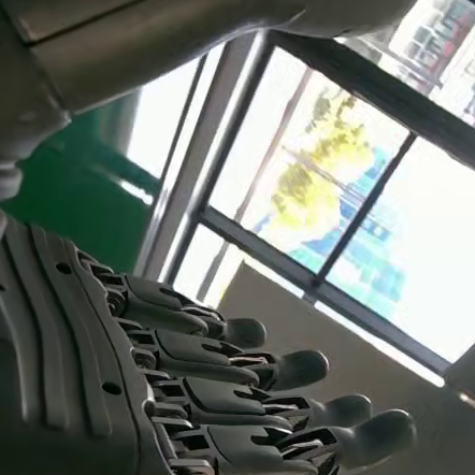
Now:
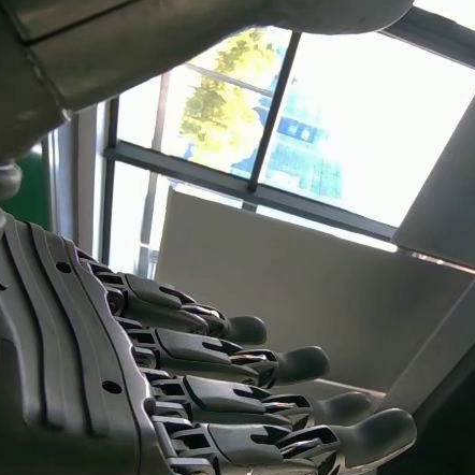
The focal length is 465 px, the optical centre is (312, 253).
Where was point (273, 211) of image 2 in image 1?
[329, 309]
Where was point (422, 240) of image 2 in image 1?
[473, 382]
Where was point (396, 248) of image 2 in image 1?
[443, 383]
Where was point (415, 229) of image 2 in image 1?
[470, 370]
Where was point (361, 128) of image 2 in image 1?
[438, 255]
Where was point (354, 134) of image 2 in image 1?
[429, 259]
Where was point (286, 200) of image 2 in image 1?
[344, 302]
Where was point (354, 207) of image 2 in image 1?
[410, 328]
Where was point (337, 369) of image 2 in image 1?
out of view
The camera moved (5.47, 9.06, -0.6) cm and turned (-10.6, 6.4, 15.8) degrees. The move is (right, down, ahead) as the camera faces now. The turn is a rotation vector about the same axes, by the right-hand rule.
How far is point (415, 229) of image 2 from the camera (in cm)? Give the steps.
Same point in image 1: (470, 370)
Lens distortion: small
With the camera's turn undone = (470, 370) rotated by (10.6, -6.4, -15.8) degrees = (425, 243)
Shift in y = 243 - 229 = 14 px
Pixels from centre = 243 - 253 = -10 px
Depth = (focal length × move down - pixels from centre × move ahead) / shift = (465 × 9.06 - (-10) × (-0.6)) / 14 = (4212.9 - 6) / 14 = 4206.9 / 14 = 300.5 cm
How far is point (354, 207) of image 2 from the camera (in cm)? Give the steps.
Same point in image 1: (410, 328)
Lens distortion: small
With the camera's turn undone = (410, 328) rotated by (10.6, -6.4, -15.8) degrees = (361, 220)
Shift in y = 220 - 207 = 13 px
Pixels from centre = 220 - 253 = -33 px
Depth = (focal length × move down - pixels from centre × move ahead) / shift = (465 × 9.06 - (-33) × (-0.6)) / 13 = (4212.9 - 19.8) / 13 = 4193.1 / 13 = 322.5 cm
